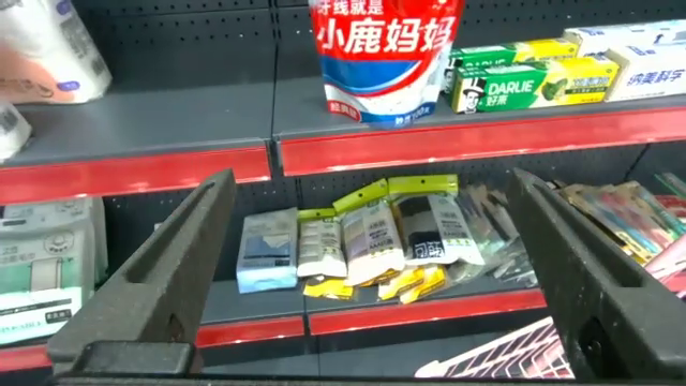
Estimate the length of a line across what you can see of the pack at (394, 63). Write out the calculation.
True size ≈ 12.4 cm
Opposite edges: (321, 63), (446, 63)
Size in pixels = 446 − 321 = 125 px
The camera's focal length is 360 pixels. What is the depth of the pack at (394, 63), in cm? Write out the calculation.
Depth = focal length × true size ÷ size in pixels = 360 × 12.4 ÷ 125 = 35.7 cm
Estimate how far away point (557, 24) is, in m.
0.62
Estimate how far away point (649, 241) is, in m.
0.83
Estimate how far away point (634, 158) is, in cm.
90.8
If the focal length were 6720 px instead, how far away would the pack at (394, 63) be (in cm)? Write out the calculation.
Depth = focal length × true size ÷ size in pixels = 6720 × 12.4 ÷ 125 = 666.6 cm
